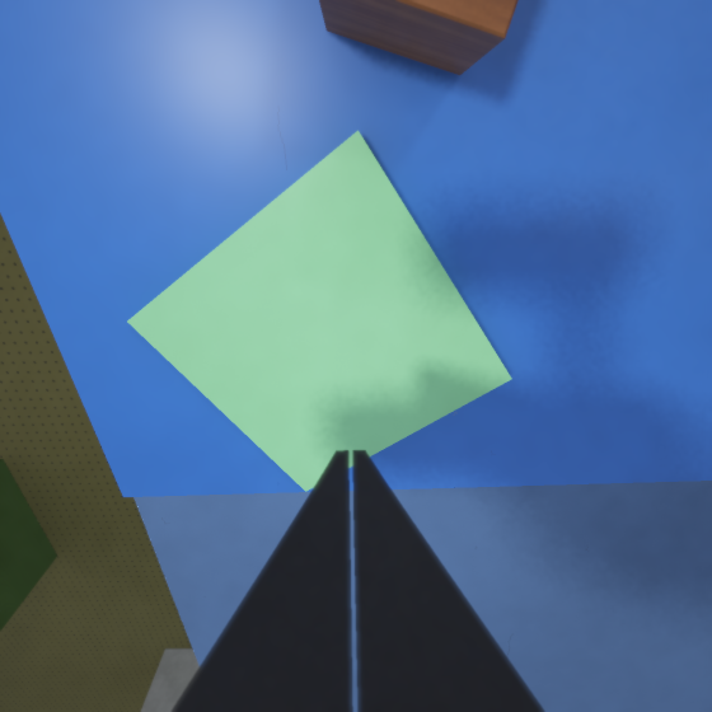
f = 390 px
is the point at x=645, y=328 behind the point at x=151, y=581 depth-wise
[A] No
[B] Yes
=> [A] No
Not the pixel distance, the real one: how far is the tile at x=324, y=322 from the point at x=574, y=75?
[A] 20 inches
[B] 7 inches
[C] 12 inches
[D] 4 inches
=> [D] 4 inches
Say which is nearer to the lens: the point at x=155, y=289 or the point at x=621, y=495.
[A] the point at x=155, y=289
[B] the point at x=621, y=495
=> [A] the point at x=155, y=289
What's the depth to the tile at x=324, y=322?
[A] 3 inches
[B] 6 inches
=> [B] 6 inches
Which object, the point at x=88, y=85 or the point at x=659, y=641, has more distance to the camera?
[A] the point at x=659, y=641
[B] the point at x=88, y=85
=> [A] the point at x=659, y=641
How far back from the lens is the point at x=574, y=75?
[A] 5 inches
[B] 9 inches
=> [A] 5 inches
How far from the point at x=151, y=581 is the point at x=645, y=328?
[A] 412 inches
[B] 235 inches
[C] 134 inches
[D] 77 inches
=> [D] 77 inches
Report the point-to-point distance between the point at x=155, y=289 and the point at x=659, y=641.
[A] 31 inches
[B] 7 inches
[C] 14 inches
[D] 67 inches
=> [C] 14 inches
